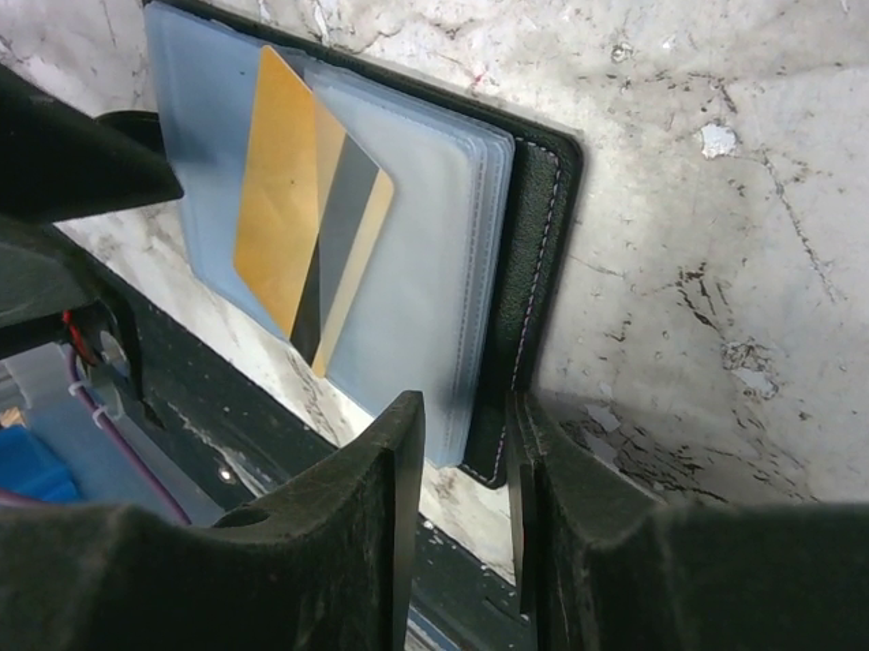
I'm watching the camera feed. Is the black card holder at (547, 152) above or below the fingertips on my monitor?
In the picture, the black card holder at (547, 152) is above the fingertips.
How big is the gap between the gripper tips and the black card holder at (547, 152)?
6.5 cm from the fingertips.
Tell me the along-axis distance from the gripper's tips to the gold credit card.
4.5 cm from the fingertips.
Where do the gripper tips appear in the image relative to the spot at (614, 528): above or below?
In the image, the gripper tips are above the spot at (614, 528).
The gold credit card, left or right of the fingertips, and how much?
Probably 3.8 cm left.
